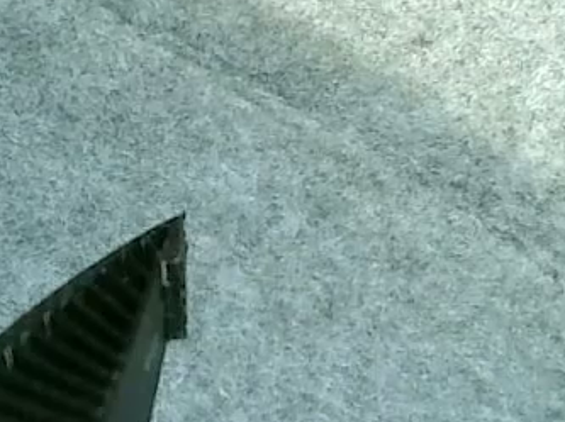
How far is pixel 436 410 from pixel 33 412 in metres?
0.179

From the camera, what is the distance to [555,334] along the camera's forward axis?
249 mm

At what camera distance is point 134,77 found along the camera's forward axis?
23.1 cm

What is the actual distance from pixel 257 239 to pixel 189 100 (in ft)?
0.157

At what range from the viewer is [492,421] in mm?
250

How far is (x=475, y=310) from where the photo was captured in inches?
9.69

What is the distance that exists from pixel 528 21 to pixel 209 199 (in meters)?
0.112

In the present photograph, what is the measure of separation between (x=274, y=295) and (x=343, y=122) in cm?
5.8

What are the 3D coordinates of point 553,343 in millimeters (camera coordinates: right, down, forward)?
(83, 40, 249)

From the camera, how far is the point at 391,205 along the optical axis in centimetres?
24.1

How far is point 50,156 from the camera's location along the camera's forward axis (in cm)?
23.2

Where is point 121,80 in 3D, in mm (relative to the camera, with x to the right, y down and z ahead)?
(-50, -40, 231)

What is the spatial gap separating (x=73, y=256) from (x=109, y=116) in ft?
0.148

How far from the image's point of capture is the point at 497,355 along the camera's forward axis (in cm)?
24.8

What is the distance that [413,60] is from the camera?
23.6cm

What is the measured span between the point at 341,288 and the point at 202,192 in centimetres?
5.3

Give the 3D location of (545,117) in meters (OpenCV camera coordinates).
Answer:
(0.081, -0.029, 0.241)

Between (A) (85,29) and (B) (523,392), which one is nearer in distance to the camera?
(A) (85,29)

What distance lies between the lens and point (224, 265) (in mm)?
239

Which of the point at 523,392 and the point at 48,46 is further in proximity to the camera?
the point at 523,392
